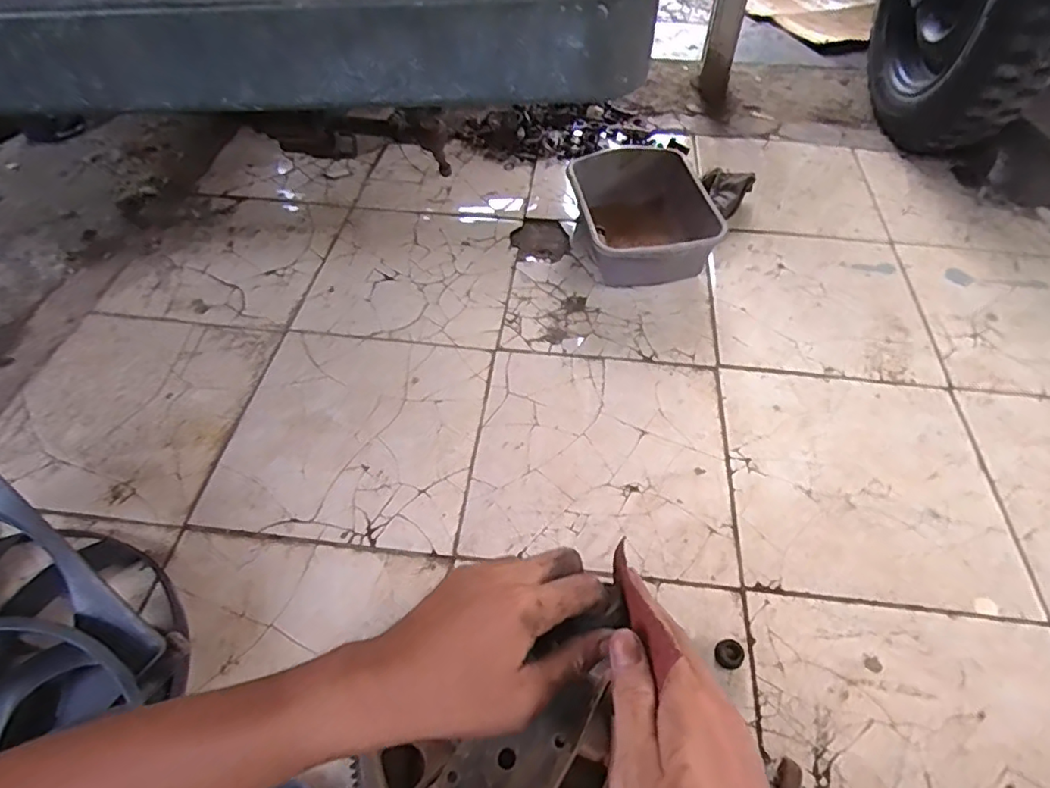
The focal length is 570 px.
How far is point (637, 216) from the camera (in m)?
1.149
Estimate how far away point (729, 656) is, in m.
0.718
